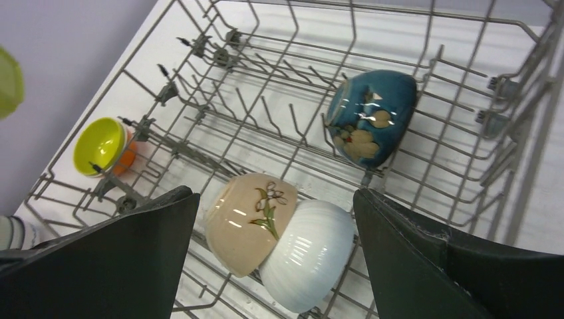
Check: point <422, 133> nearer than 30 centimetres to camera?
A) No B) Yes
A

